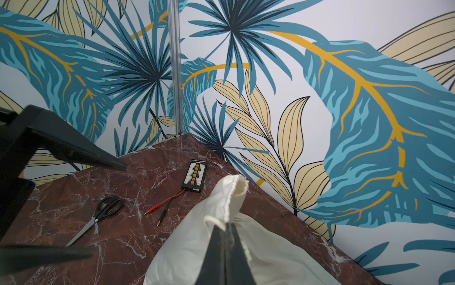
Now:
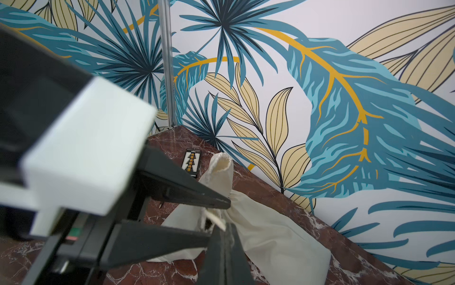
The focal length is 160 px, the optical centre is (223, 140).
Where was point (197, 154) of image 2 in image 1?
[202, 166]
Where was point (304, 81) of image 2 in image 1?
[323, 90]
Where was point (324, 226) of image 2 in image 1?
[345, 259]
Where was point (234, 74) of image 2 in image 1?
[243, 82]
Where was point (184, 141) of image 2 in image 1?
[190, 151]
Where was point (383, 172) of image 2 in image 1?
[425, 202]
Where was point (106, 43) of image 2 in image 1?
[114, 50]
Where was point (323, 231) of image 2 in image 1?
[345, 266]
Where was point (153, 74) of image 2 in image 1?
[161, 81]
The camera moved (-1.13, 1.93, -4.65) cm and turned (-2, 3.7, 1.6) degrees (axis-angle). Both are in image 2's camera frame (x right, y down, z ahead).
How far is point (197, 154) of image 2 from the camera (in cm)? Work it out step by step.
In image 1: (202, 166)
Lens distortion: small
With the camera's turn undone = (202, 166) rotated by (2, -3.7, -1.6) degrees = (192, 161)
Disparity in y = 161 - 154 = 7 px, too small to triangulate
Estimated depth ~ 67.8 cm
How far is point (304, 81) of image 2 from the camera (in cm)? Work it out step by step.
In image 1: (323, 90)
Lens distortion: small, but non-square pixels can throw off triangulation
Estimated depth ~ 44.1 cm
